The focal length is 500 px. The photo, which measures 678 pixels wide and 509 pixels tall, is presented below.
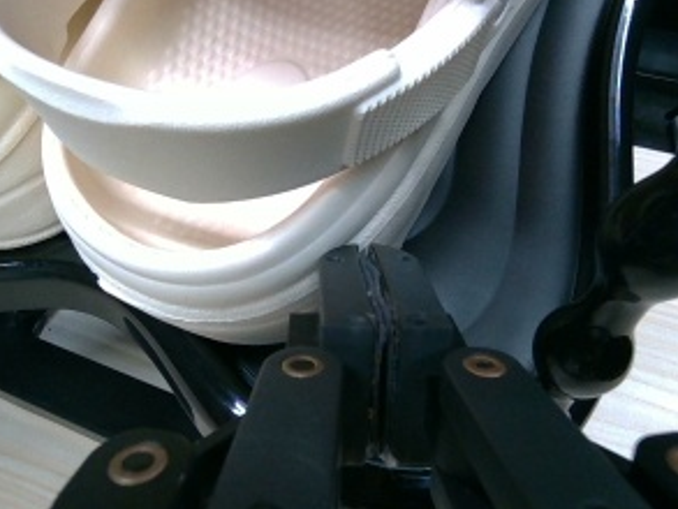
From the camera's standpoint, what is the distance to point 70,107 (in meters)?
0.068

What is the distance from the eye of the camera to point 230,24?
0.431 feet

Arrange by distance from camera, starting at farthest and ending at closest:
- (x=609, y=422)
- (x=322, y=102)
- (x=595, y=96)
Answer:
(x=609, y=422) → (x=595, y=96) → (x=322, y=102)

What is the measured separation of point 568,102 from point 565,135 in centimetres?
1.2

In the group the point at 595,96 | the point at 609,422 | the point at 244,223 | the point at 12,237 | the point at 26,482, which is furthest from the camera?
the point at 609,422

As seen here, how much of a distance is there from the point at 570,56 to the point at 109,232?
0.152 metres

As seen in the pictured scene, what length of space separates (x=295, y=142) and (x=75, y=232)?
2.29 inches

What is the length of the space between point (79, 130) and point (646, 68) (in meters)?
1.285

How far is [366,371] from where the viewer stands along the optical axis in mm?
73

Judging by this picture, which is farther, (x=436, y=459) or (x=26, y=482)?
(x=26, y=482)

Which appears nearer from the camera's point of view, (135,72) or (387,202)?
(387,202)

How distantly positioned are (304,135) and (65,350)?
218 millimetres

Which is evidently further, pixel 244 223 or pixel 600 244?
pixel 244 223

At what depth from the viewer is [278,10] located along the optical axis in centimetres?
13.2

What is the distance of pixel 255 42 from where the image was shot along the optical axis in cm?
13.4

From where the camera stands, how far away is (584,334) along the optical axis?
88 mm

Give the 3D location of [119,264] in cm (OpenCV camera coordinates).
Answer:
(-4.5, 0.2, 10.0)

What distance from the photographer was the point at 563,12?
6.84 inches

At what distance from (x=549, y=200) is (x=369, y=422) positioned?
0.335ft

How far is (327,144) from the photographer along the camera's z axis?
0.077m

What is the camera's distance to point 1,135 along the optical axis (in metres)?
0.118

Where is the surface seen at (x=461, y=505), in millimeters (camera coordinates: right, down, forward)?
(16, 32, 65)

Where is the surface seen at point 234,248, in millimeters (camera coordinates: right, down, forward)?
(-20, -1, 97)
